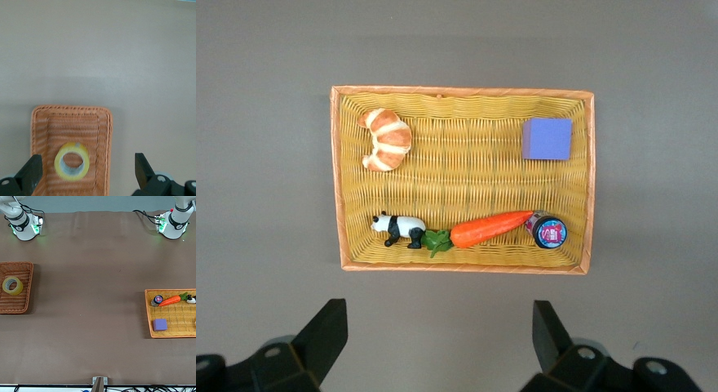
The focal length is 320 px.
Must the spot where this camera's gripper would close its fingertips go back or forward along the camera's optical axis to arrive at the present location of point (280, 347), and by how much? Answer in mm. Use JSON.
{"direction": "back", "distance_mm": 54}

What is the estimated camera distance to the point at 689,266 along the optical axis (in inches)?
22.24

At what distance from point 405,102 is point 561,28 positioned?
0.942 feet

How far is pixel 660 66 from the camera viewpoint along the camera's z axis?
52.5 cm

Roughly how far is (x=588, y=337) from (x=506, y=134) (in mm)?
399

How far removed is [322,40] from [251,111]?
0.17m

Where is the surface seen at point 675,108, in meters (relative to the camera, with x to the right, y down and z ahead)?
(0.368, -0.154, 0.533)

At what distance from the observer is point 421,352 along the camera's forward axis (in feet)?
1.91

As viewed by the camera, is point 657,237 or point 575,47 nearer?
point 575,47

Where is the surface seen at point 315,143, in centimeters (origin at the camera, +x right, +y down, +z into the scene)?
(-24.6, -9.6, 53.6)

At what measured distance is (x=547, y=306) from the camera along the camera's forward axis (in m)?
0.14

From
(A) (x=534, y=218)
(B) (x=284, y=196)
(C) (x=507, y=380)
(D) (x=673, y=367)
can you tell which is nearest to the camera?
(D) (x=673, y=367)

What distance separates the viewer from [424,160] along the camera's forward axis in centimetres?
53.6

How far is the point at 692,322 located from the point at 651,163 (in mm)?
308

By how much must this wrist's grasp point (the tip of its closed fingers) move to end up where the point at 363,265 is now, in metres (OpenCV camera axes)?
(-0.142, 0.042, 0.333)

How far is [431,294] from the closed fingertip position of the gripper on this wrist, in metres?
0.42

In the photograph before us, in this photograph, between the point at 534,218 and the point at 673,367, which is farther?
the point at 534,218

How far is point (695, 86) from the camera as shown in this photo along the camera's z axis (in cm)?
52.9

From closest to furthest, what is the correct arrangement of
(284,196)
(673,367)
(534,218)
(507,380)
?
(673,367) < (534,218) < (284,196) < (507,380)

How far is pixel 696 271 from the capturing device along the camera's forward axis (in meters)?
0.57

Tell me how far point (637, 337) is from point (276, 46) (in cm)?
81.4

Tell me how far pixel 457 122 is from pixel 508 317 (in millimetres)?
360

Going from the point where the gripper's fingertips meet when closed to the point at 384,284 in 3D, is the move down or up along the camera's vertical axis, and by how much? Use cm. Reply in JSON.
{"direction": "down", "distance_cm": 8.9}

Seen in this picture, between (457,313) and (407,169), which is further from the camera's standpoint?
(457,313)

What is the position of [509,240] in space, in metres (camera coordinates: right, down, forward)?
(0.087, 0.071, 0.549)

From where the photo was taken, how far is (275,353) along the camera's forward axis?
4.15 inches

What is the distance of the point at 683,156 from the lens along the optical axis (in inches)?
21.36
